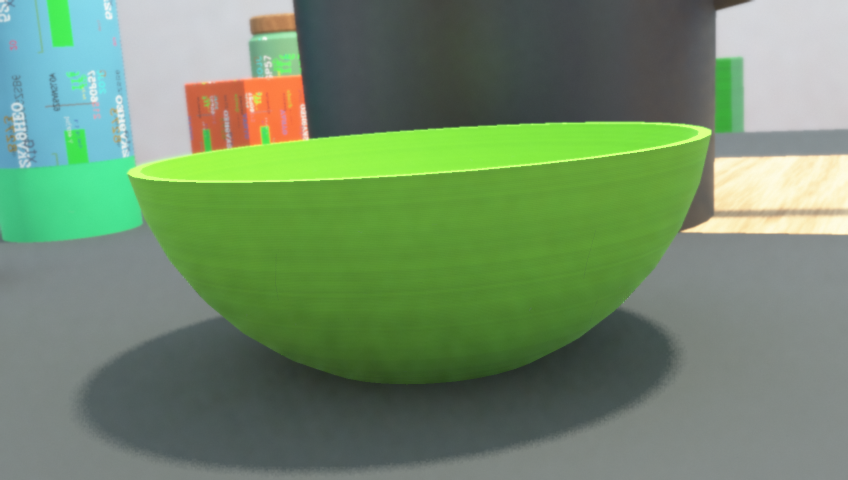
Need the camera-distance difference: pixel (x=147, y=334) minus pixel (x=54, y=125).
-20.3 cm
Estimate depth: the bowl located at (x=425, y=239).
18.5 cm
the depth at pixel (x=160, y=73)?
319.9 cm
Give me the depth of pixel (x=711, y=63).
41.9 cm
